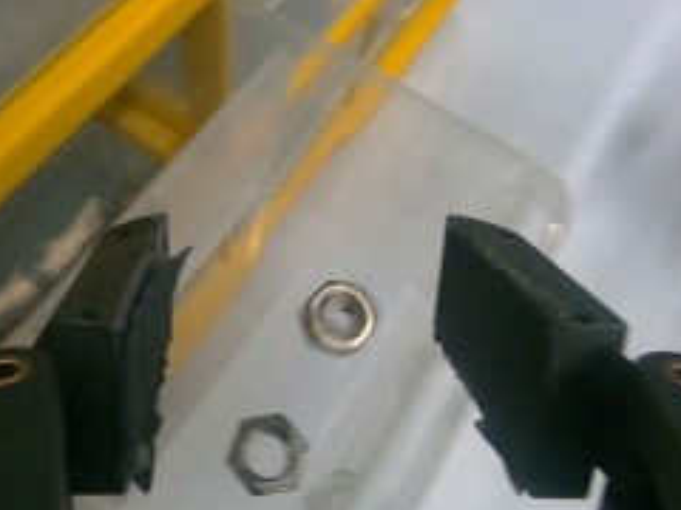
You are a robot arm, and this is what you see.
**At what distance from the camera does the spot at (384, 276) appear?**
Around 13.8 inches.

**Depth of the spot at (571, 123) from the viewer?**
Around 16.3 inches.

**Work out how much farther the spot at (256, 279) lies from the camera than the spot at (78, 383) does.**
Around 10.4 inches.

**Estimate how far from the lens the spot at (86, 298) is.**
Around 2.9 inches.

**Need depth of the spot at (83, 80) from the camera.**
Around 4.6 inches.

**What distance separates the spot at (580, 454) from the camera?**
Around 3.1 inches.

**what's the real distance the spot at (256, 279) to the spot at (571, 123)**
Around 9.0 inches.

**How far from the spot at (78, 383) is the spot at (384, 276)?**
Around 11.2 inches.

